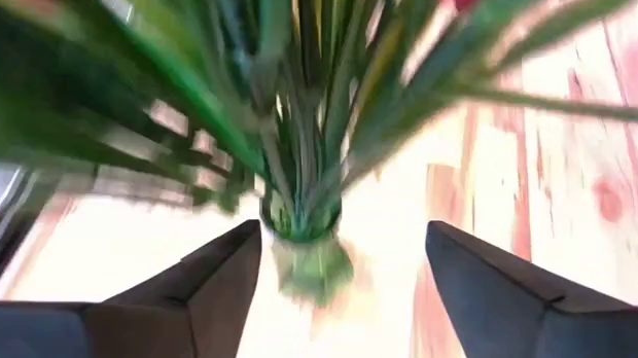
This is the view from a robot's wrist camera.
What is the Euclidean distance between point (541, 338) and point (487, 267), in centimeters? I get 1.7cm.
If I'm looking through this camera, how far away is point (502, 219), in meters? I'd estimate 0.272m.
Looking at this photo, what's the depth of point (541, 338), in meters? It's about 0.061m away.
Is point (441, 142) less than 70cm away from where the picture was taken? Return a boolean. True
